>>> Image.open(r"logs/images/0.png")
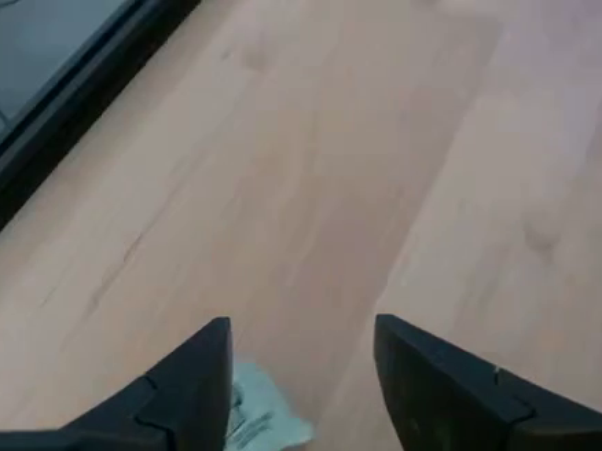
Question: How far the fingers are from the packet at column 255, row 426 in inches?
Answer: 1.7 in

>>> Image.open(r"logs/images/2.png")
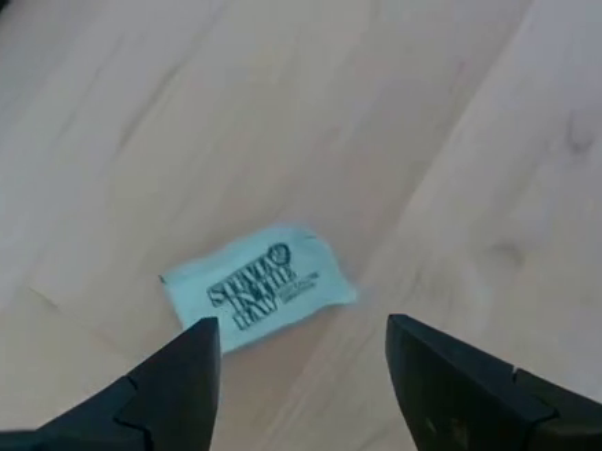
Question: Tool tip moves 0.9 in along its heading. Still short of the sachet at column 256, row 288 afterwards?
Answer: Yes

